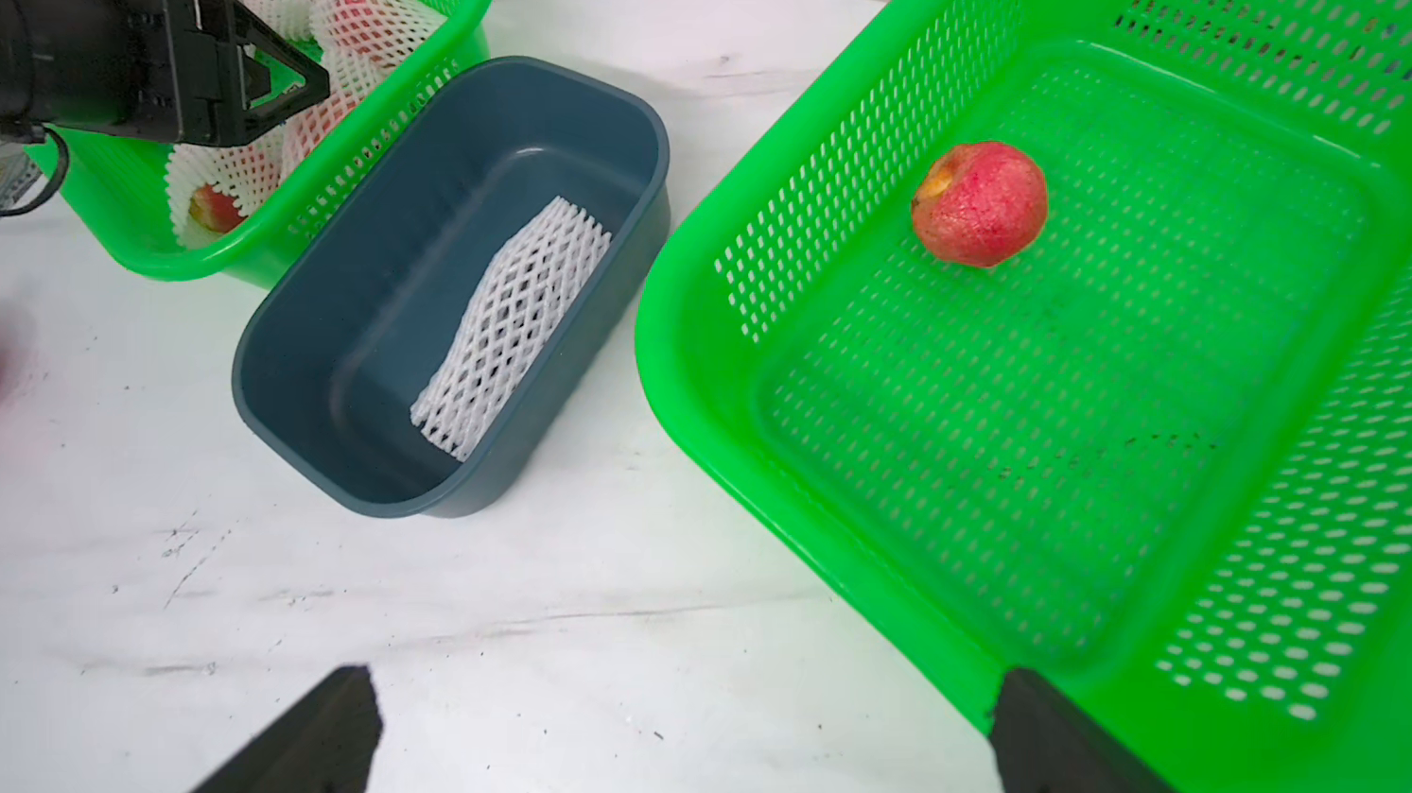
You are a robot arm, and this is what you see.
### What's the actual width across the bare red apple near <983, 195>?
~5.8 centimeters

### Need the closer of the bare red apple near <983, 195> and the blue bin to the camera.
the bare red apple

